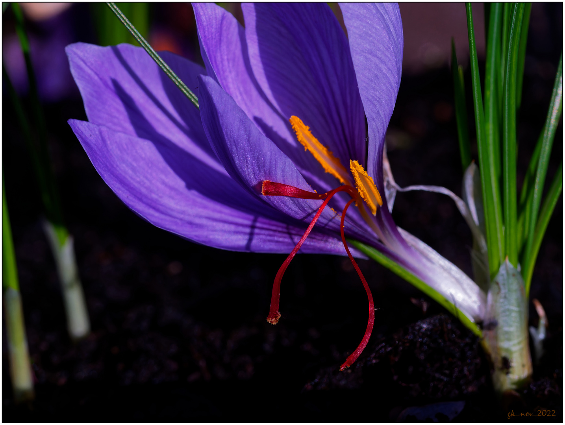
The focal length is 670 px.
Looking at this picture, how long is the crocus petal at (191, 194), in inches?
1.7

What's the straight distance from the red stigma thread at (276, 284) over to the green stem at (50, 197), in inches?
2.0

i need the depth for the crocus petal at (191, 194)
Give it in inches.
3.6

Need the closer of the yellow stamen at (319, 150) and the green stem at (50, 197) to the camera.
yellow stamen

